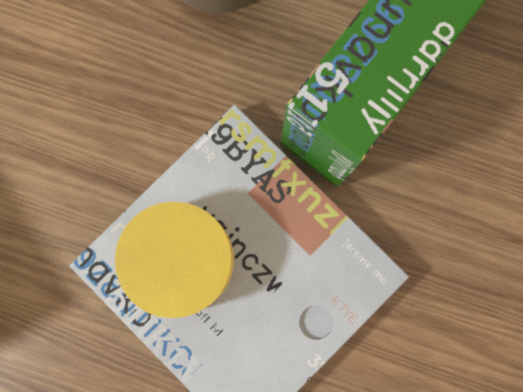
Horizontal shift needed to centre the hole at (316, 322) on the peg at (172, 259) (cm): 7.2
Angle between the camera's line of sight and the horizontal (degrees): 84
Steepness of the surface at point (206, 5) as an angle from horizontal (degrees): 86
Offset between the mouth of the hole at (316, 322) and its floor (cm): 0.4
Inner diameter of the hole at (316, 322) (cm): 1.7
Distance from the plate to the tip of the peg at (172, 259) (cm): 3.3
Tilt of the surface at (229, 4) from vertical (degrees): 4
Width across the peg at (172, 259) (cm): 5.2
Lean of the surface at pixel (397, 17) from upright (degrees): 90
